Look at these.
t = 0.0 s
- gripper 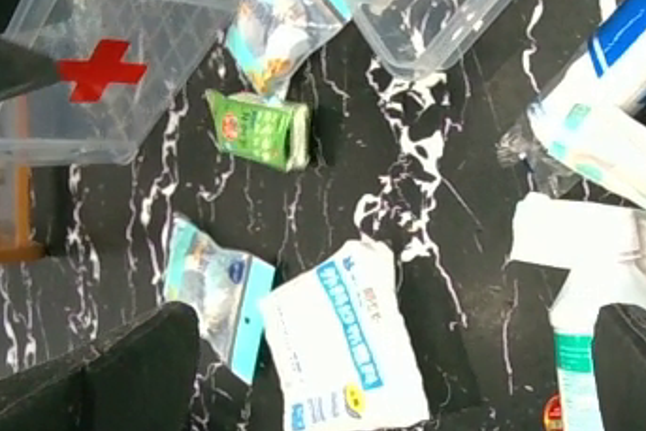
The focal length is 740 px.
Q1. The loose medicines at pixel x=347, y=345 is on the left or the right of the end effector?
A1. I'm going with left.

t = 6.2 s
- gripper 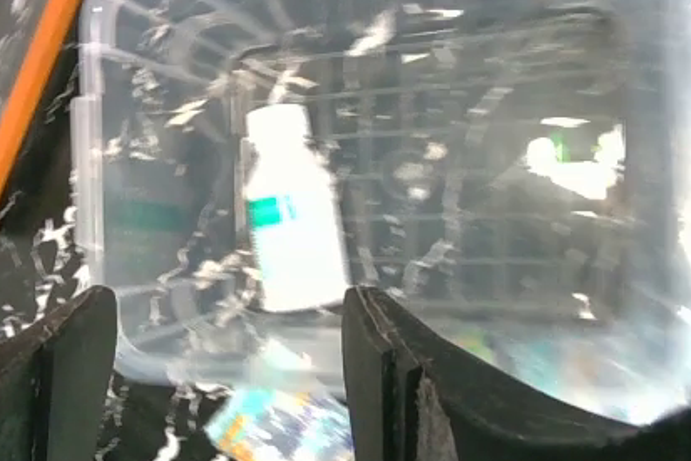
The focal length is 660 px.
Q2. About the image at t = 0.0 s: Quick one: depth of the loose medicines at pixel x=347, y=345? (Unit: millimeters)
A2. Roughly 385 mm from the viewpoint.

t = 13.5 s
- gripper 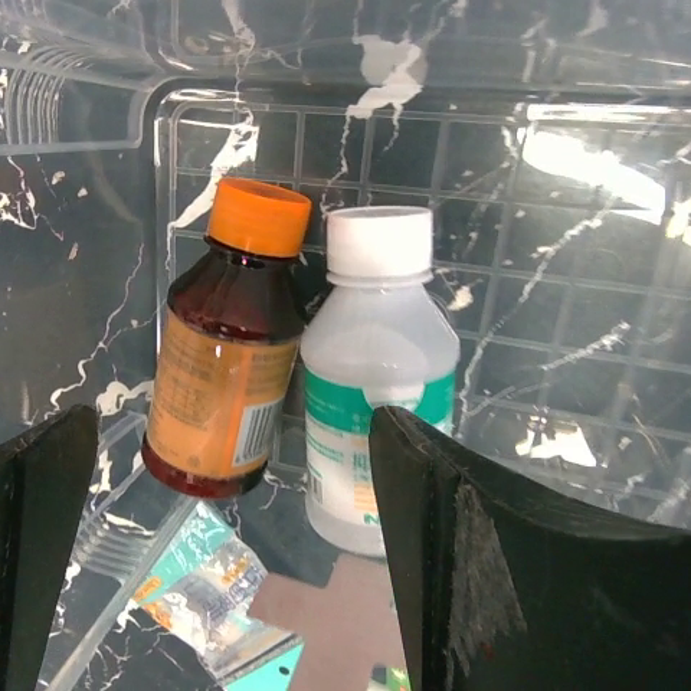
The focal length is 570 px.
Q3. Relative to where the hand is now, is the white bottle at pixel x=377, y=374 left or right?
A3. The answer is right.

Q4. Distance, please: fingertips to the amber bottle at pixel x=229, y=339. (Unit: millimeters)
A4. 26 mm in a straight line.

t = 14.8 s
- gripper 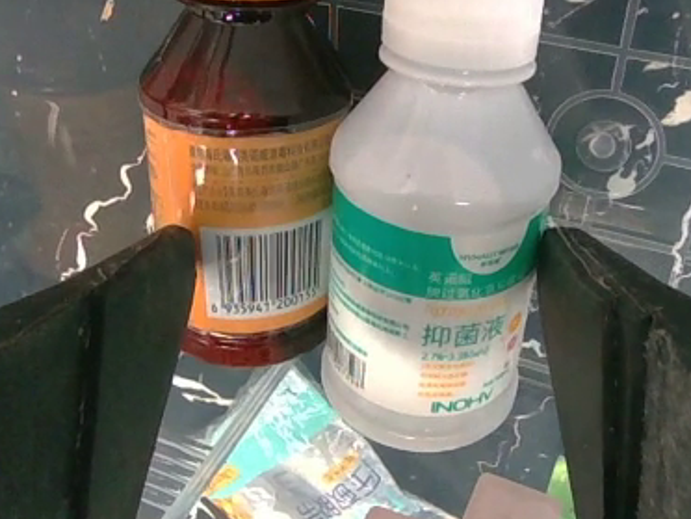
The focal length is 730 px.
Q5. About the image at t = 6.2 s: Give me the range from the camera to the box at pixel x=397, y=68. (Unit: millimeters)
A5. It's roughly 336 mm from the lens.

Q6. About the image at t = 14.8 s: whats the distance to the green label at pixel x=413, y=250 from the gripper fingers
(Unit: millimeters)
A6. Around 19 mm to the green label at pixel x=413, y=250.

